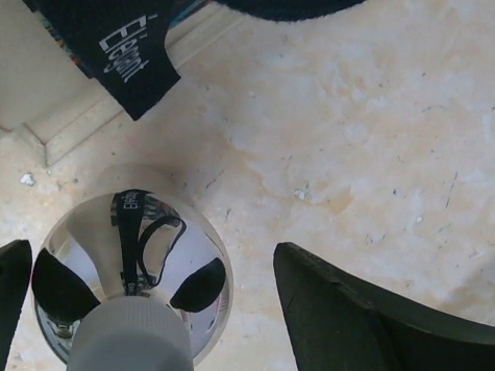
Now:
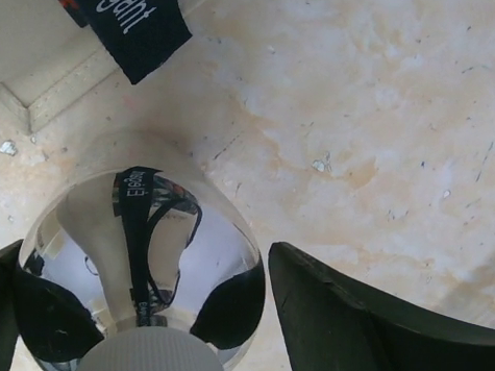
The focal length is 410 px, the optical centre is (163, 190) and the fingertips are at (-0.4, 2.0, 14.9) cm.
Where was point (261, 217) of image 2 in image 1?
[249, 240]
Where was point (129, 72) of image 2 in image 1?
[130, 109]
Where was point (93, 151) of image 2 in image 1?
[99, 182]
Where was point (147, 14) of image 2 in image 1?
[142, 65]
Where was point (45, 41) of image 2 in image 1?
[60, 90]
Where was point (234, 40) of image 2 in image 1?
[220, 86]
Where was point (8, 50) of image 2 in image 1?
[32, 96]
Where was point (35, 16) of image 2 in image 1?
[53, 70]
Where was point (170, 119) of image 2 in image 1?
[166, 154]
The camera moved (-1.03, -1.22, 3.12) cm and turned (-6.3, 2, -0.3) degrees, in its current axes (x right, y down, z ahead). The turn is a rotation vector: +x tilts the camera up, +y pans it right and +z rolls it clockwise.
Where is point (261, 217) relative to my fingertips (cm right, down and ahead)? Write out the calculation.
Match in image 1: (249, 240)
Lens distortion: small
Corrected for the turn = (249, 240) rotated by (6.3, -2, 0.3) degrees = (233, 195)
Shift in x = 233 - 261 = -28 px
Pixels from centre = 233 - 163 = 70 px
Depth = (focal length * move right - pixels from centre * move ahead) / shift = (410 * (-1.03) - 70 * 3.12) / (-28) = (-422.3 - 218.4) / (-28) = -640.7 / (-28) = 22.9 cm
Right of the camera = (x - centre x) * depth / focal length = (261 - 163) * 22.9 / 410 = 5.5 cm
Down from the camera = (y - centre y) * depth / focal length = (217 - 190) * 22.9 / 410 = 1.5 cm
Offset = (right, down, depth) - fingertips = (5.5, 1.5, 22.9) - (-0.4, 2.0, 14.9) = (5.9, -0.5, 8.0) cm
Between the fingers? no
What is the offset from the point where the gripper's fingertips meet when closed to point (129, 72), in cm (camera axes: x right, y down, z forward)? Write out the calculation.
Match in image 1: (130, 109)
Lens distortion: small
Corrected for the turn = (130, 109) rotated by (6.3, -2, 0.3) degrees = (115, 60)
Shift in x = 115 - 129 = -14 px
Pixels from centre = 115 - 163 = -48 px
Depth = (focal length * move right - pixels from centre * move ahead) / shift = (410 * (-1.03) - (-48) * 3.12) / (-14) = (-422.3 - (-149.76)) / (-14) = -272.54 / (-14) = 19.5 cm
Right of the camera = (x - centre x) * depth / focal length = (129 - 163) * 19.5 / 410 = -1.6 cm
Down from the camera = (y - centre y) * depth / focal length = (72 - 190) * 19.5 / 410 = -5.6 cm
Offset = (right, down, depth) - fingertips = (-1.6, -5.6, 19.5) - (-0.4, 2.0, 14.9) = (-1.2, -7.6, 4.6) cm
Between the fingers? no
